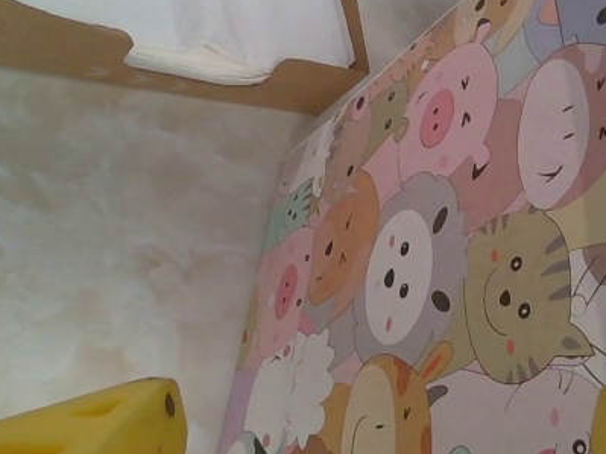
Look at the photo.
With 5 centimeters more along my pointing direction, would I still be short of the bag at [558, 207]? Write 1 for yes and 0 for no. 1
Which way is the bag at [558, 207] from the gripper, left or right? Looks like right.
